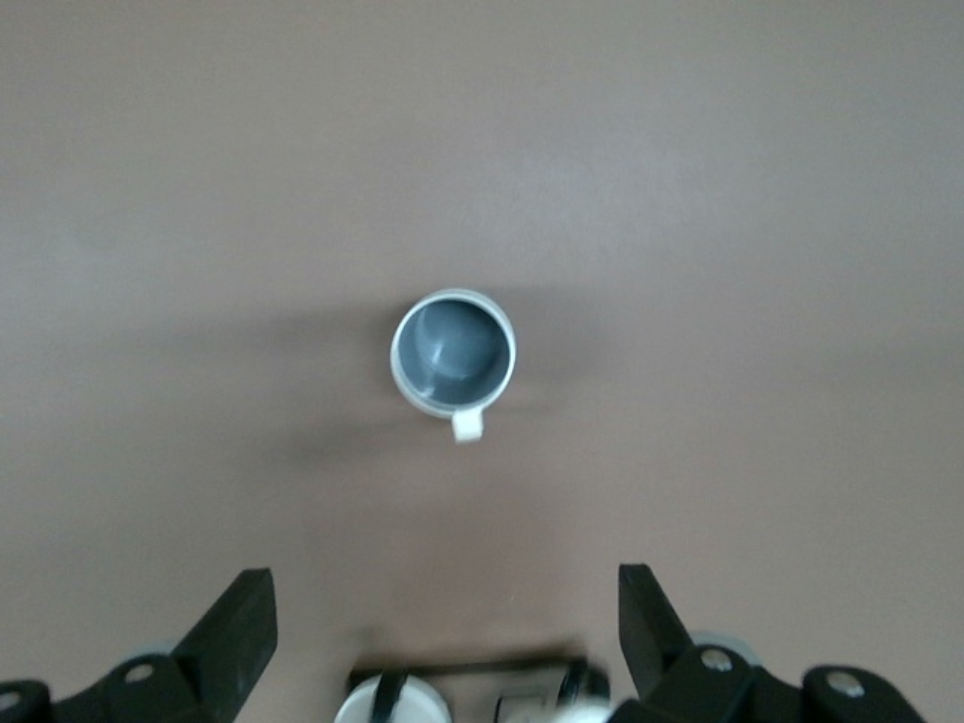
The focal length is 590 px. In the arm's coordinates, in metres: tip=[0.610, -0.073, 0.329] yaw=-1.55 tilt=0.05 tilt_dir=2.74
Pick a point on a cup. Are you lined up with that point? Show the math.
Cup: at (454, 345)
Spot straight below the gripper: (477, 373)
Gap right in the image: about -0.019 m
Gap up in the image: about 0.022 m
Image right, in the arm's axes = (cos(yaw), sin(yaw)) = (cos(-1.55), sin(-1.55)) = (0.021, -1.000)
Image up, in the arm's axes = (-sin(yaw), cos(yaw)) = (1.000, 0.021)
Move = gap right * image right + gap up * image up = -0.019 * (0.021, -1.000) + 0.022 * (1.000, 0.021) = (0.022, 0.019) m
Goal = tip + move = (0.610, -0.073) + (0.022, 0.019) = (0.632, -0.054) m
Length of the move = sqrt(0.022^2 + 0.019^2) = 0.029 m
Lined up (within 0.02 m)? 0.029 >= 0.02, so no
